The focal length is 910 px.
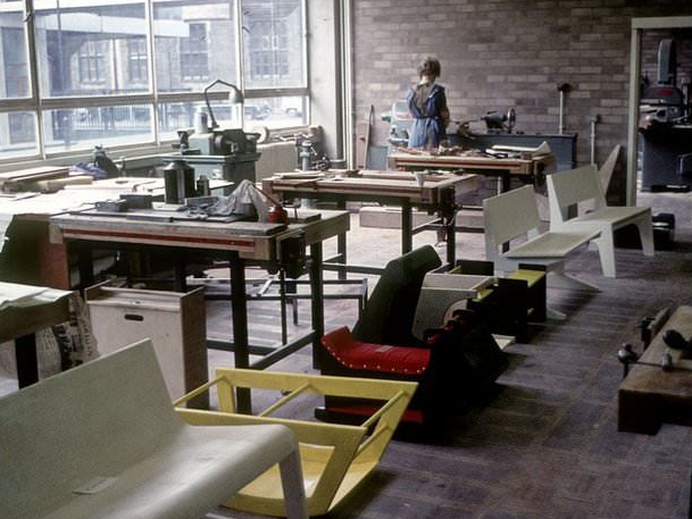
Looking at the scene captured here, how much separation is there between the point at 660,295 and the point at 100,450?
4825mm

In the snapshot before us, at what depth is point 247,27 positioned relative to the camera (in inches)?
369

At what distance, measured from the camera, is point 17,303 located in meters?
3.02

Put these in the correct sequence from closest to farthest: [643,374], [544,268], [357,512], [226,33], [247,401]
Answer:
1. [643,374]
2. [357,512]
3. [247,401]
4. [544,268]
5. [226,33]

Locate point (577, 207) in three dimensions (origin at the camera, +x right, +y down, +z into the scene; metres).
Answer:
(2.28, -0.51, 8.89)

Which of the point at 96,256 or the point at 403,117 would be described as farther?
the point at 403,117

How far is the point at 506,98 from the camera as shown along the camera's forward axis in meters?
9.40

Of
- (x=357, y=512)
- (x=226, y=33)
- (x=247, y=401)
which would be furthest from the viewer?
(x=226, y=33)

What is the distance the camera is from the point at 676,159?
462 inches

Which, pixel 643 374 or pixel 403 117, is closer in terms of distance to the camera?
pixel 643 374

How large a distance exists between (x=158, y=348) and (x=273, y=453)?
1.76 m

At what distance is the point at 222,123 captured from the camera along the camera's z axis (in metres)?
9.24

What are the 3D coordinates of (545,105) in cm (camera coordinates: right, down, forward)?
(204, -157, 922)

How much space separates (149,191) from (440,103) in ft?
11.6

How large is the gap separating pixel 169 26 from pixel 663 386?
23.7 ft

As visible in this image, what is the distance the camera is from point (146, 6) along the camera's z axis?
7.92 m

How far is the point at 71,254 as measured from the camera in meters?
5.48

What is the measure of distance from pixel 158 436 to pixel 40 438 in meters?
0.40

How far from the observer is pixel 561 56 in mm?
9044

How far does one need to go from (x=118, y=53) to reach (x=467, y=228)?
3.34 metres

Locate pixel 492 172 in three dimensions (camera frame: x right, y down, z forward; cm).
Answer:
(121, -72, 752)

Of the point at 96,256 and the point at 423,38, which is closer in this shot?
the point at 96,256

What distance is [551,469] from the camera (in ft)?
11.8
